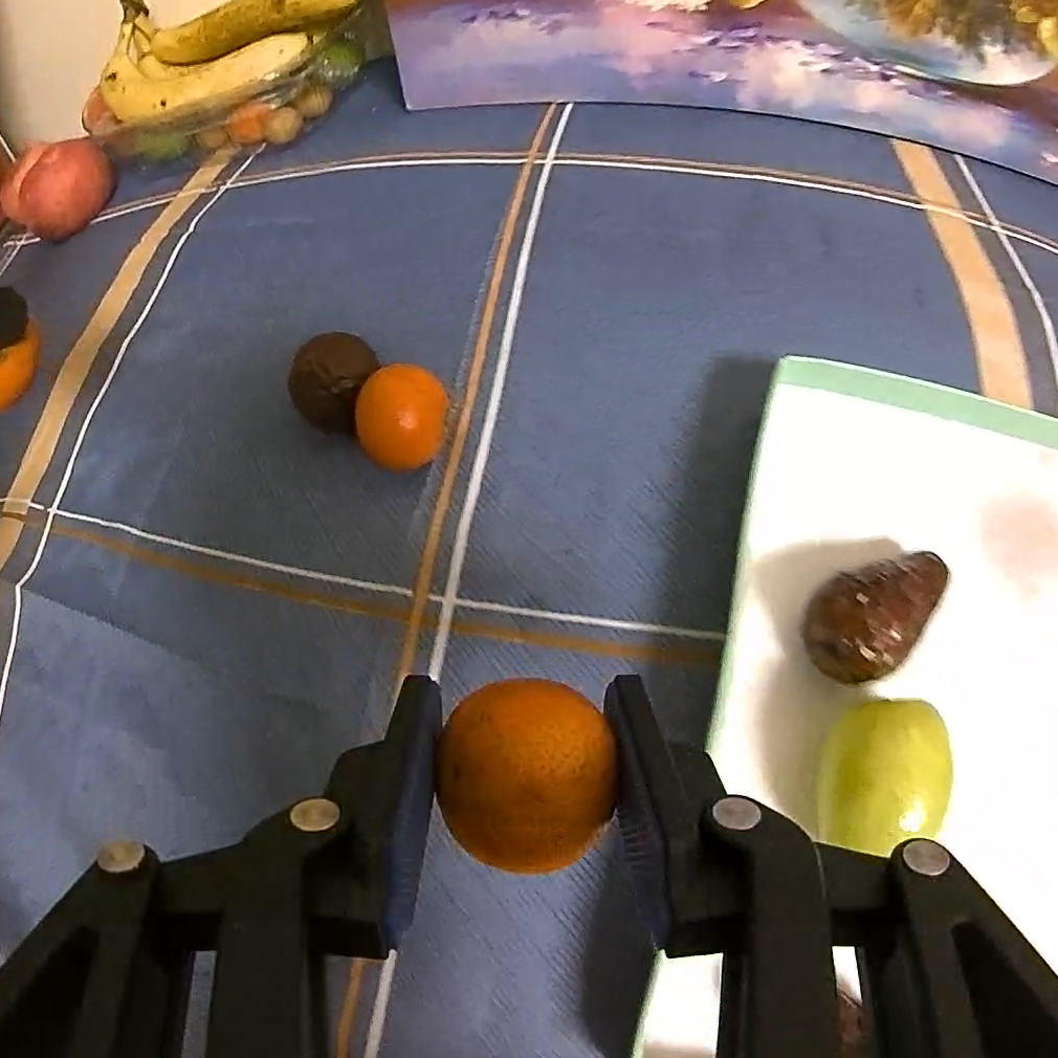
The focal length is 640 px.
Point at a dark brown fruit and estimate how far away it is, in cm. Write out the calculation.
Position in the image: (331, 381)
Edge pixels: (312, 426), (347, 332)
Span in the image = √((347 − 312)² + (426 − 332)²) = 100 px
Actual span ≈ 3.7 cm
Depth = focal length × actual span / span in the image = 640 × 3.7 / 100 = 23.7 cm
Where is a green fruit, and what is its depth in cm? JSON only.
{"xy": [886, 774], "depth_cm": 12.9}
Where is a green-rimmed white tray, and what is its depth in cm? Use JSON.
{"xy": [1033, 439], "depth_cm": 17.4}
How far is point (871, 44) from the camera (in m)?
0.23
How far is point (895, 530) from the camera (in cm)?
18.8
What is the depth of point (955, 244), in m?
0.23
